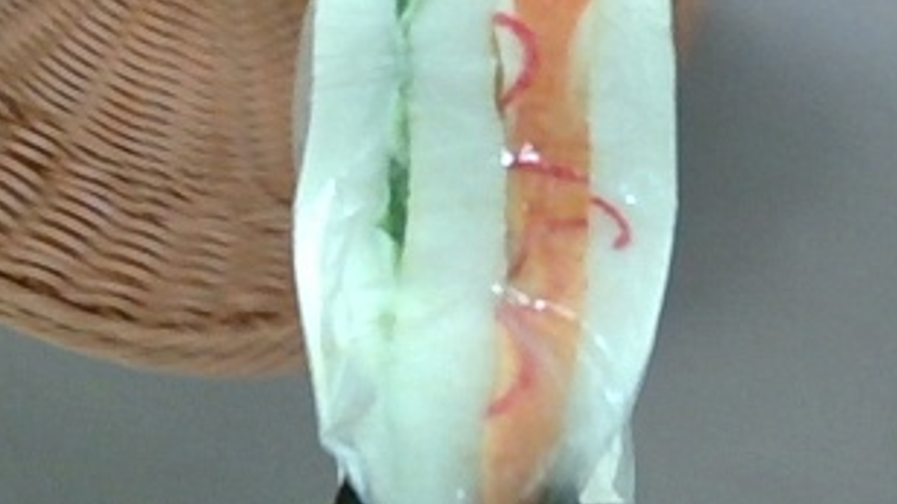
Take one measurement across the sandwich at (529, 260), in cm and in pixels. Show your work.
Physical size ~ 4.6 cm
Endpoints: (295, 260), (668, 260)
Size in the image = 668 - 295 = 373 px
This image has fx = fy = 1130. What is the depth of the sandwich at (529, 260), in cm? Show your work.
Distance from the camera = focal length * physical size / size in the image = 1130 * 4.6 / 373 = 13.9 cm
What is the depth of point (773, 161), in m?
0.36
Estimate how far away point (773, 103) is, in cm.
35.1
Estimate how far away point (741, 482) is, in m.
0.38
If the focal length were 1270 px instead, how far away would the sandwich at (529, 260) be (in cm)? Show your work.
Distance from the camera = focal length * physical size / size in the image = 1270 * 4.6 / 373 = 15.7 cm
